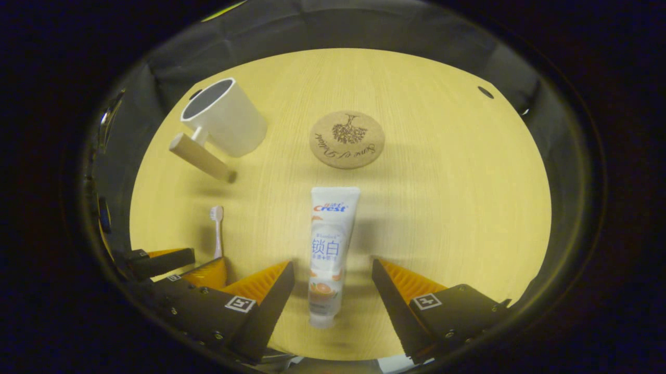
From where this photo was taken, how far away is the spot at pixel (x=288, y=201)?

177 millimeters

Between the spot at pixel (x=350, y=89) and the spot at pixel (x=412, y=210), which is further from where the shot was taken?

the spot at pixel (x=350, y=89)

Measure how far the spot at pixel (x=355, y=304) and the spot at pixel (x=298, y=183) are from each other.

159 millimeters

